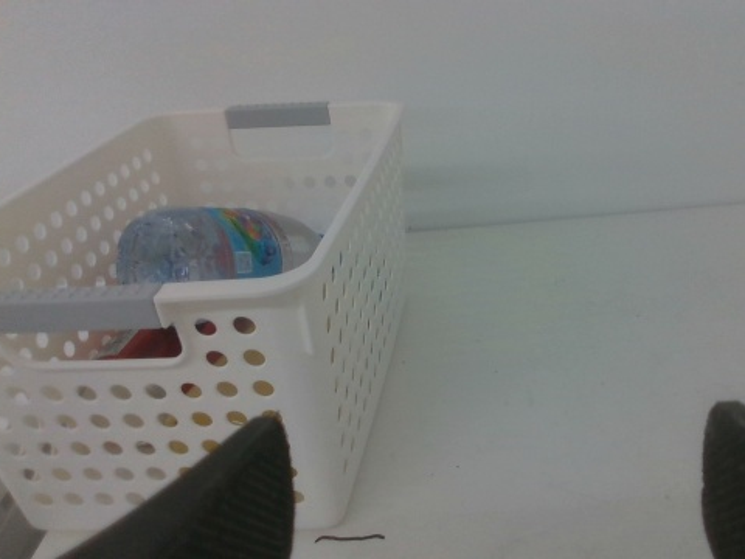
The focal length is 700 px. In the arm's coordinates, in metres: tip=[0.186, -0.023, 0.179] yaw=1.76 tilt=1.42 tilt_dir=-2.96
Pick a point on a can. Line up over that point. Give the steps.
Can: pixel (140, 343)
Spot straight below the gripper: below the image
Gap right in the image ≈ -0.153 m
Gap up in the image ≈ 0.174 m
Image right, in the arm's axes = (cos(yaw), sin(yaw)) = (cos(1.76), sin(1.76)) = (-0.188, 0.982)
Image up, in the arm's axes = (-sin(yaw), cos(yaw)) = (-0.982, -0.188)
Move = gap right · image right + gap up · image up = -0.153 · (-0.188, 0.982) + 0.174 · (-0.982, -0.188) = (-0.142, -0.183) m
Goal = tip + move = (0.186, -0.023) + (-0.142, -0.183) = (0.044, -0.206) m
Distance to move = √((-0.142)² + (-0.183)²) = 0.232 m
Lined up to begin with (within 0.02 m)? 0.232 ≥ 0.02, so no
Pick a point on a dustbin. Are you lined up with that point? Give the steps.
Dustbin: pixel (349, 280)
Spot straight below the gripper: below the image
Gap right in the image ≈ -0.059 m
Gap up in the image ≈ 0.186 m
Image right, in the arm's axes = (cos(yaw), sin(yaw)) = (cos(1.76), sin(1.76)) = (-0.188, 0.982)
Image up, in the arm's axes = (-sin(yaw), cos(yaw)) = (-0.982, -0.188)
Move = gap right · image right + gap up · image up = -0.059 · (-0.188, 0.982) + 0.186 · (-0.982, -0.188) = (-0.172, -0.093) m
Goal = tip + move = (0.186, -0.023) + (-0.172, -0.093) = (0.014, -0.116) m
Distance to move = √((-0.172)² + (-0.093)²) = 0.196 m
Lined up (within 0.02 m)? 0.196 ≥ 0.02, so no
